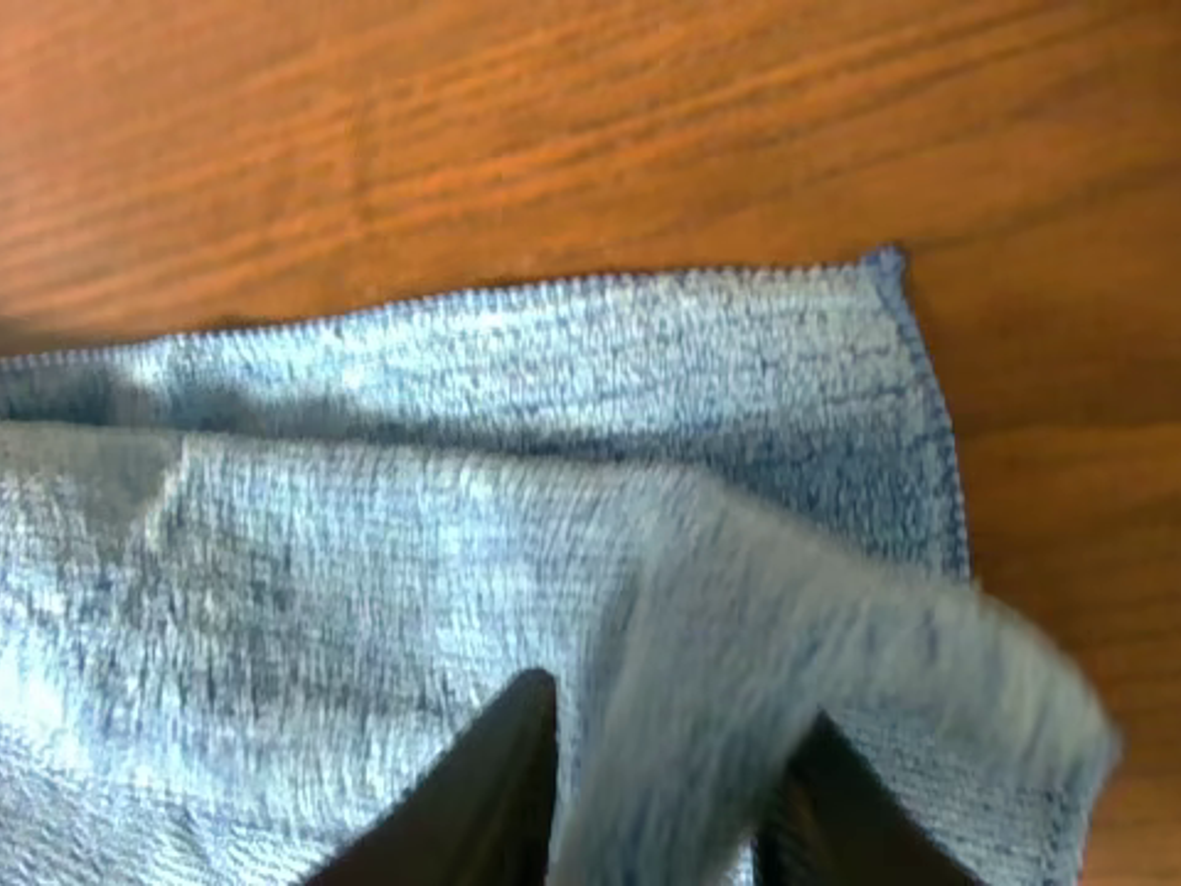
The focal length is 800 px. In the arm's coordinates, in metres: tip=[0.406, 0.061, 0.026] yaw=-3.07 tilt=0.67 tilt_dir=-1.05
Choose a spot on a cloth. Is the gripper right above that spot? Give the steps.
Cloth: at (242, 540)
Going straight down, the gripper lands at: (650, 732)
Gap right in the image: about -0.086 m
Gap up in the image: about 0.024 m
Image right, in the arm's axes = (cos(yaw), sin(yaw)) = (cos(-3.07), sin(-3.07)) = (-0.997, -0.072)
Image up, in the arm's axes = (-sin(yaw), cos(yaw)) = (0.072, -0.997)
Move = gap right * image right + gap up * image up = -0.086 * (-0.997, -0.072) + 0.024 * (0.072, -0.997) = (0.087, -0.018) m
Target = tip + move = (0.406, 0.061) + (0.087, -0.018) = (0.493, 0.043) m
Distance to move = sqrt(0.087^2 + (-0.018)^2) = 0.089 m
Lined up (within 0.02 m)? 0.089 >= 0.02, so no
